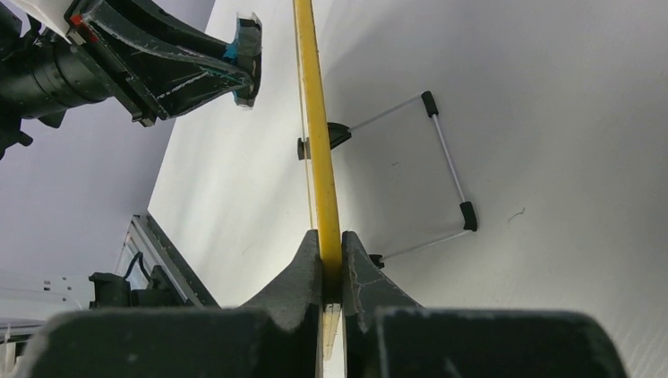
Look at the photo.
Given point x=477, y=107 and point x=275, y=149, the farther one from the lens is point x=275, y=149.
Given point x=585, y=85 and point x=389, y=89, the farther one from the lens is point x=389, y=89.
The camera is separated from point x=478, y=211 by 34 cm.
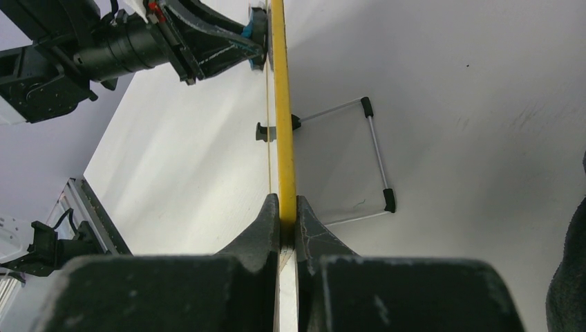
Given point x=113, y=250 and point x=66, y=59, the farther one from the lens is point x=113, y=250.
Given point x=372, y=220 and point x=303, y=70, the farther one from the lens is point x=303, y=70.
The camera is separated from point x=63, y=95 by 33 cm.
